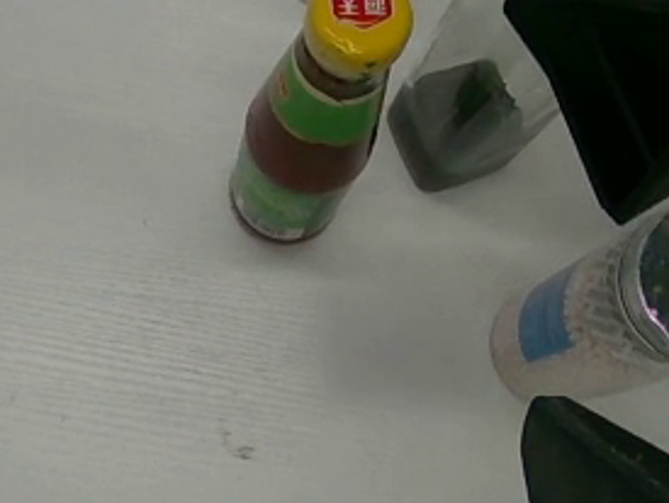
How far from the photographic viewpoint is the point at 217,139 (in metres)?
0.470

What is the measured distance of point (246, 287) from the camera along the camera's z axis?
0.454 meters

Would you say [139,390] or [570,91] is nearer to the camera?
[570,91]

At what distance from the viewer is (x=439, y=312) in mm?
468

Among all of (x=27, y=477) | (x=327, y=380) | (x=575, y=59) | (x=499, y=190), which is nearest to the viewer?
(x=575, y=59)

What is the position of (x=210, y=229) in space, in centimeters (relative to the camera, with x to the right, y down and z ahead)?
(-6.0, -1.0, 45.8)

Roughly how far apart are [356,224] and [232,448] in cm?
12.5

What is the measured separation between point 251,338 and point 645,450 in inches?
13.46

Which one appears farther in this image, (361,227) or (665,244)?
(361,227)

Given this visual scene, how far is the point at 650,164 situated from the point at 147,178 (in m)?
0.270

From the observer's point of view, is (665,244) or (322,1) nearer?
(322,1)

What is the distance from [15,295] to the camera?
434mm

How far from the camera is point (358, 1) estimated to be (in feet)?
0.953

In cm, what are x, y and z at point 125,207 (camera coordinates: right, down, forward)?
(-10.0, -2.1, 45.3)

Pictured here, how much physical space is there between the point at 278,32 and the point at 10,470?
252 millimetres

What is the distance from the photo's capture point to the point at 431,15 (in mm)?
509

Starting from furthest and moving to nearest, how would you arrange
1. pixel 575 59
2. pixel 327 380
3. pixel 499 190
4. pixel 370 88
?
pixel 499 190 → pixel 327 380 → pixel 370 88 → pixel 575 59

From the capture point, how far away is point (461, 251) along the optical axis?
0.478 meters

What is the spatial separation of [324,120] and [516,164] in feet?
0.632

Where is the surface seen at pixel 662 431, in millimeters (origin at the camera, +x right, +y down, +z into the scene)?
(161, 89, 473)

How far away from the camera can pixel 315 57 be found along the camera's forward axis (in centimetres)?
29.9

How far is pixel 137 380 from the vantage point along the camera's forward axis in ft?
1.422

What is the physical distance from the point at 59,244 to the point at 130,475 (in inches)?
4.46
